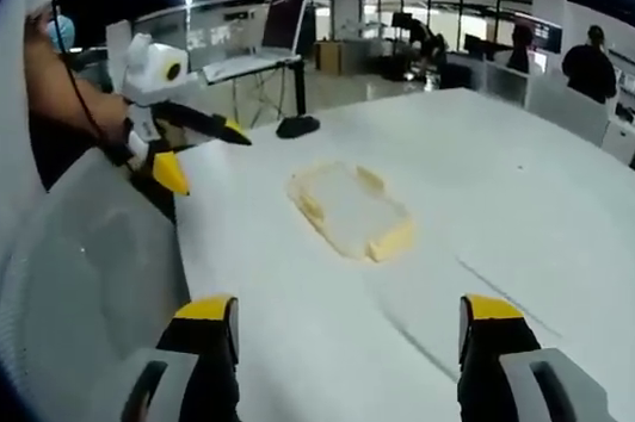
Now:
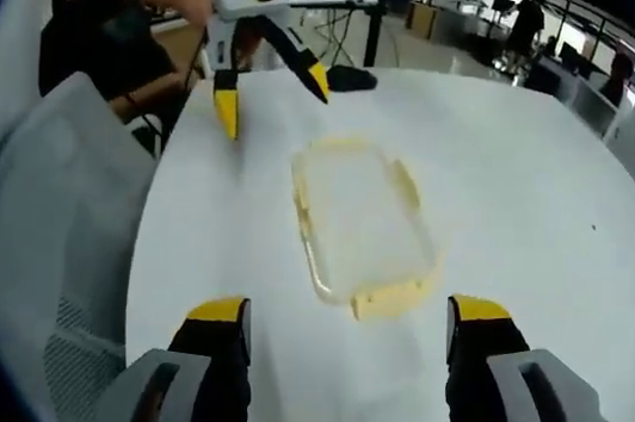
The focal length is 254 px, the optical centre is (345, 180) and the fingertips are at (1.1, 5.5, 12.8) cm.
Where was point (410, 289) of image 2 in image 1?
[399, 234]
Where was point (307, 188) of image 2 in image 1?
[311, 197]
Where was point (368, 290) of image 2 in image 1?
[374, 240]
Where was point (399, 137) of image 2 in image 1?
[353, 154]
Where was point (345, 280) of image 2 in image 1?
[355, 241]
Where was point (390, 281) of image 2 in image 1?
[385, 232]
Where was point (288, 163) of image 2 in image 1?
[283, 191]
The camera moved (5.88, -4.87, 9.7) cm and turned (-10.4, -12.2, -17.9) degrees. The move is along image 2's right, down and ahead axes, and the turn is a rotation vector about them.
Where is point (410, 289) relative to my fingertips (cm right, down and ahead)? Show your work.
In image 1: (399, 234)
Lens distortion: too large to triangulate
Depth by eye ≈ 18.8 cm
Right of the camera ≈ 5.3 cm
Down from the camera ≈ 8.8 cm
Offset = (right, down, depth) - fingertips = (5.3, 8.8, 18.8) - (1.1, 5.5, 12.8) = (4.2, 3.3, 6.0) cm
If I closed now, would that point be between the fingertips? no
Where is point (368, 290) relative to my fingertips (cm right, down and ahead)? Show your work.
In image 1: (374, 240)
Lens distortion: small
Corrected for the turn = (374, 240) rotated by (10.4, 12.2, 17.9) degrees = (415, 209)
Shift in y = 209 - 290 = -81 px
Pixels from centre = 209 - 180 = 29 px
Depth = (focal length · move down - pixels from centre · move ahead) / shift = (254 · (-4.87) - 29 · 9.7) / (-81) = (-1236.98 - 281.3) / (-81) = -1518.28 / (-81) = 18.7 cm
Right of the camera ≈ 1.8 cm
Down from the camera ≈ 8.8 cm
Offset = (right, down, depth) - fingertips = (1.8, 8.8, 18.7) - (1.1, 5.5, 12.8) = (0.7, 3.3, 5.9) cm
If I closed now, would that point be between the fingertips? no
